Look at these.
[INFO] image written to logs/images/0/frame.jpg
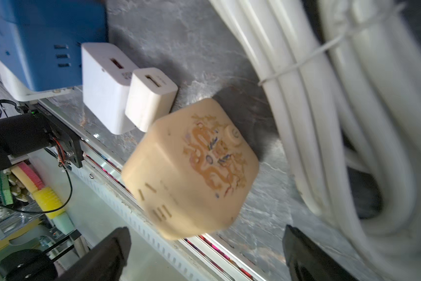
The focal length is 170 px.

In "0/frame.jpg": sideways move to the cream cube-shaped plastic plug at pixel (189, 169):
0.007 m left
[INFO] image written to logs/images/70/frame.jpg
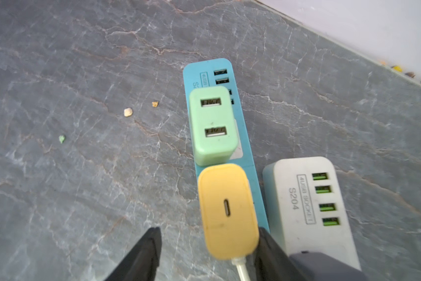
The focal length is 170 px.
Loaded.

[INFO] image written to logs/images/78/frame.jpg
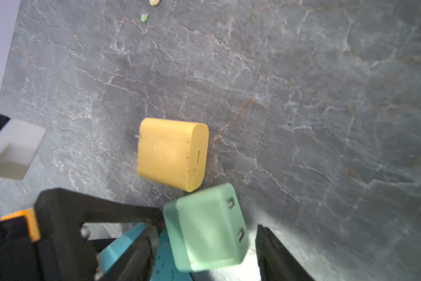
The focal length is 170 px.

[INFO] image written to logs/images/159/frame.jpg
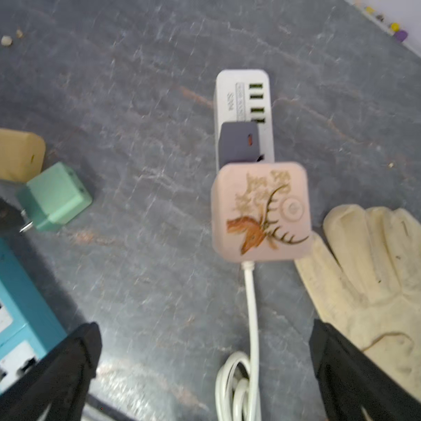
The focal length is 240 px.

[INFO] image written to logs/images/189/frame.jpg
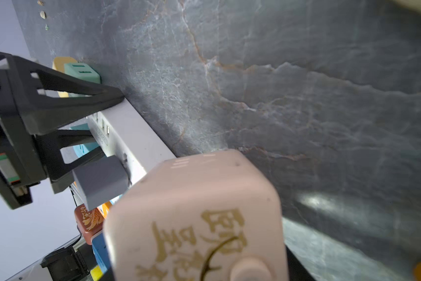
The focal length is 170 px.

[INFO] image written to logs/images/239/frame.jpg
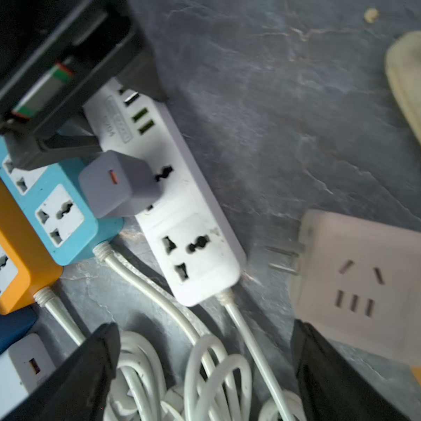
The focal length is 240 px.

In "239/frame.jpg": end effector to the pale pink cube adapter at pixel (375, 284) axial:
0.020 m
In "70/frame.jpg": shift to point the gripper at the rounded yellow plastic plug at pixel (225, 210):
0.010 m right and 0.026 m up
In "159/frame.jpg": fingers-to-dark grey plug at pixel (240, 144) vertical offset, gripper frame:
0.049 m up
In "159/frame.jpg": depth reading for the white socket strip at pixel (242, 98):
0.214 m
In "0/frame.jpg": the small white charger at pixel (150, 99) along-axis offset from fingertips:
0.046 m
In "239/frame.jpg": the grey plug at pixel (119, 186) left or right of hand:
left
